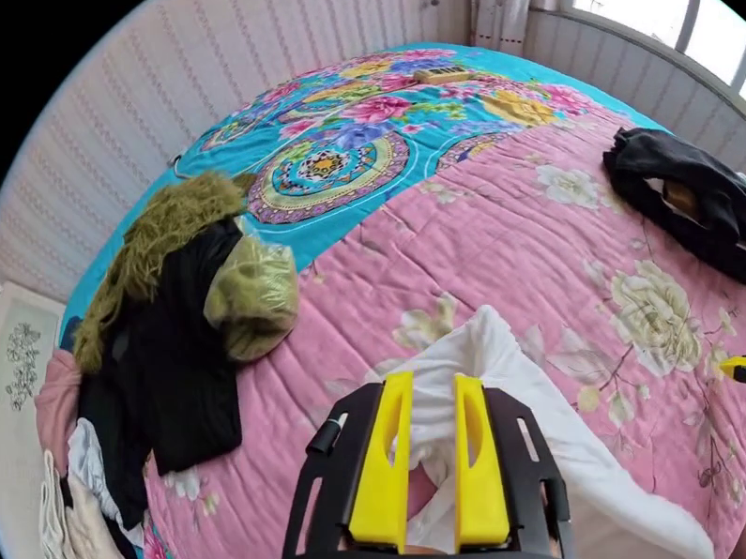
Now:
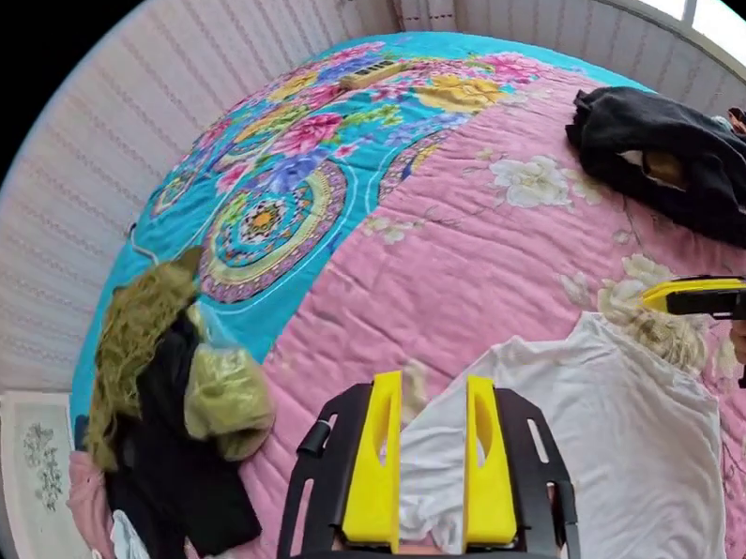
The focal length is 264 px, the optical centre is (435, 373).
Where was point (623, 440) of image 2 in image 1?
[625, 409]
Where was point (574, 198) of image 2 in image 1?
[601, 206]
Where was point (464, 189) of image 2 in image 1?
[512, 179]
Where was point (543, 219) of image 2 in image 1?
[574, 214]
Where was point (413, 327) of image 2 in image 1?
[451, 269]
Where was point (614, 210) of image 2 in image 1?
[633, 223]
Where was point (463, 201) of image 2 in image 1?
[509, 186]
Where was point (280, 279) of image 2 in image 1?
[332, 211]
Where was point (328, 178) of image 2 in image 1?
[393, 146]
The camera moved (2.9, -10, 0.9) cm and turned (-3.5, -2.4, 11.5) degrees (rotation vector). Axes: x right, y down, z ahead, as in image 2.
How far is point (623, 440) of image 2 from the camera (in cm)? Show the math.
In image 1: (625, 409)
Lens distortion: too large to triangulate
Depth ≈ 25.8 cm
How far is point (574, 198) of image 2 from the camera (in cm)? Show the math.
In image 1: (601, 206)
Lens distortion: too large to triangulate
Depth ≈ 30.1 cm
